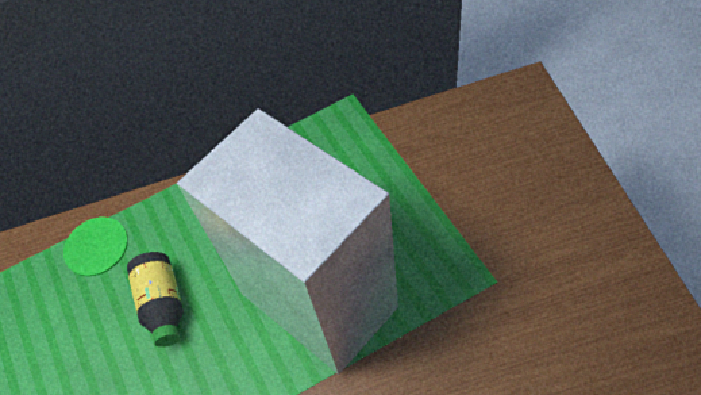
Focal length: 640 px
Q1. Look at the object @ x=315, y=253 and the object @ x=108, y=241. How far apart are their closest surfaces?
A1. 181 millimetres

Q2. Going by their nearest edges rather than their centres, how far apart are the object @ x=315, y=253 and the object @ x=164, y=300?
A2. 72 millimetres

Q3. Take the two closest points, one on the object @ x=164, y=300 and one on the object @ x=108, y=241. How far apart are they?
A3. 45 millimetres

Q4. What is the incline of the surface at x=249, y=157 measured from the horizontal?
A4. 0°

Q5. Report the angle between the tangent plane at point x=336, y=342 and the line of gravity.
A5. 0°

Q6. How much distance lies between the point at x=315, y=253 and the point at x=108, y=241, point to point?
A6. 440 millimetres

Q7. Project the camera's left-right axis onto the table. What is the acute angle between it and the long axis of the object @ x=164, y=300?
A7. 69°

